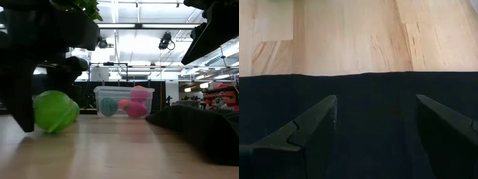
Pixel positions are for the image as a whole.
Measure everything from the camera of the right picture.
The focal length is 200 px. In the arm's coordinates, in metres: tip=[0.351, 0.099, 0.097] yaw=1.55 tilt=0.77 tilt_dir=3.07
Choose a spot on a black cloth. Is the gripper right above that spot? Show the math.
Black cloth: at (347, 110)
Going straight down, the gripper lands at: (365, 127)
Gap right in the picture ≈ -0.017 m
Gap up in the picture ≈ 0.017 m
Picture right, in the arm's axes = (cos(yaw), sin(yaw)) = (cos(1.55), sin(1.55)) = (0.021, 1.000)
Picture up, in the arm's axes = (-sin(yaw), cos(yaw)) = (-1.000, 0.021)
Move = gap right · picture right + gap up · picture up = -0.017 · (0.021, 1.000) + 0.017 · (-1.000, 0.021) = (-0.017, -0.017) m
Goal = tip + move = (0.351, 0.099) + (-0.017, -0.017) = (0.334, 0.082) m
Distance to move = √((-0.017)² + (-0.017)²) = 0.024 m
Lined up (within 0.02 m)? 0.024 ≥ 0.02, so no
